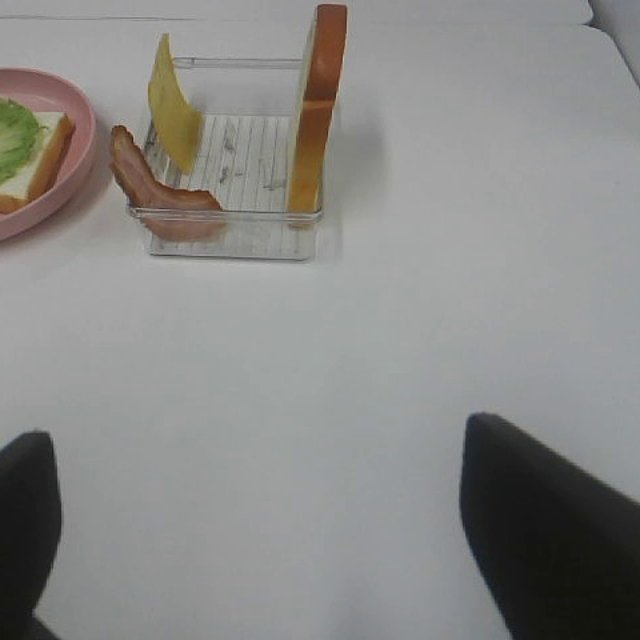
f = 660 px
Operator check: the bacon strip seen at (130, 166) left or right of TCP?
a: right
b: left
b: left
